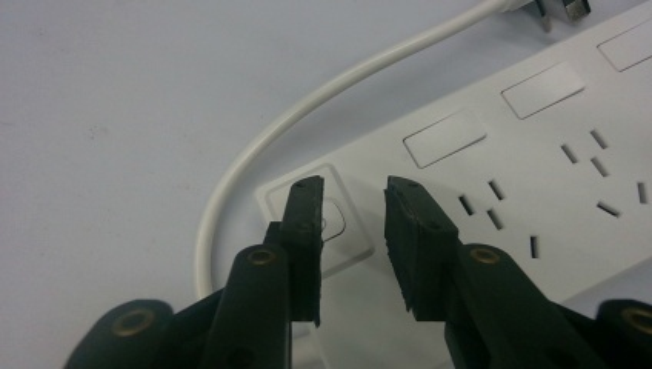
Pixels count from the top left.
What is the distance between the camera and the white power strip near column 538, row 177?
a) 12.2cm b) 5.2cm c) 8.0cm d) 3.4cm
a)
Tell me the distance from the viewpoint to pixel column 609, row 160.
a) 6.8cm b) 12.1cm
b)
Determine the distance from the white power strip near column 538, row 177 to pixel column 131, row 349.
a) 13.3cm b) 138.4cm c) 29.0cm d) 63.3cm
a)
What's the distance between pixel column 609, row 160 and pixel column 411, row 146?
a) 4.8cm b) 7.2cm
b)
